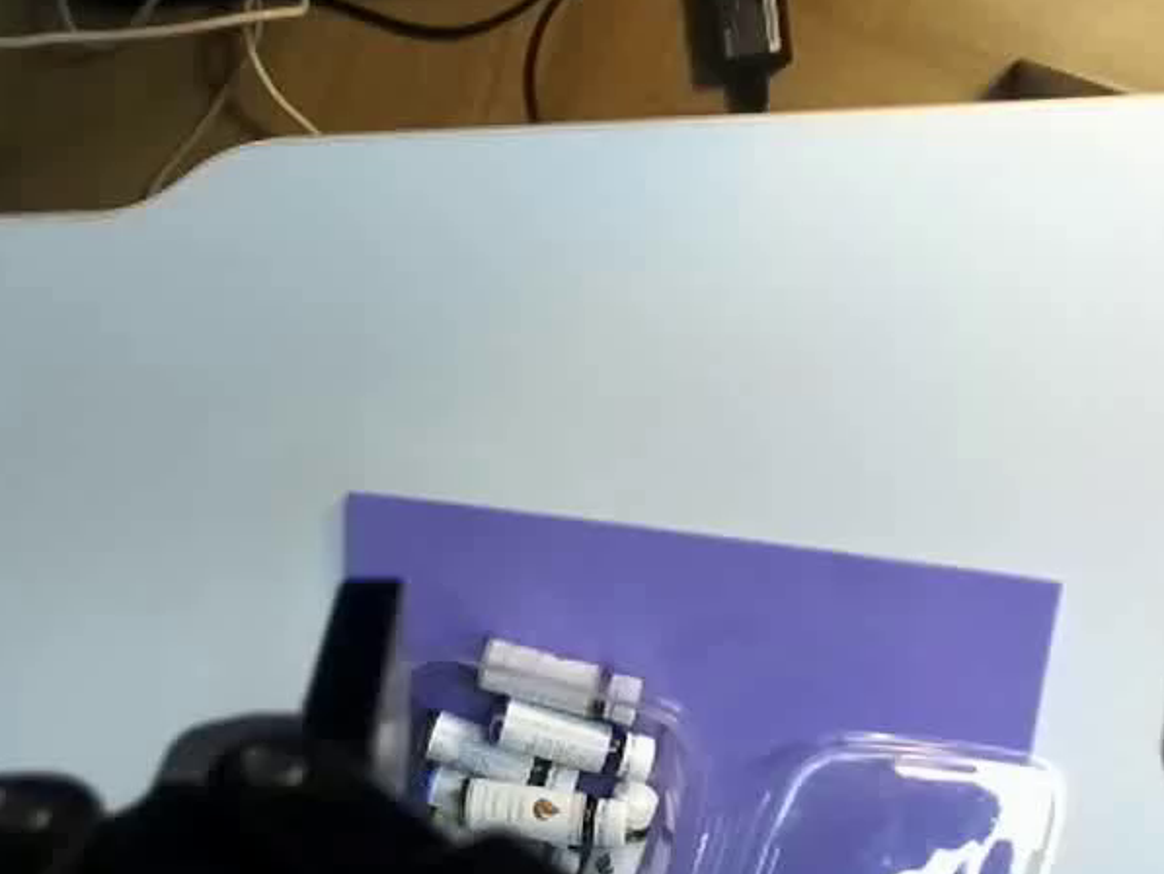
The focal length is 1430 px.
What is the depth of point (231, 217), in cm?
64.1
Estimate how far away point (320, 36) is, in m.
1.470
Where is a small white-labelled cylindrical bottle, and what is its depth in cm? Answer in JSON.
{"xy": [550, 734], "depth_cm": 66.9}
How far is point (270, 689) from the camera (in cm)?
71.8
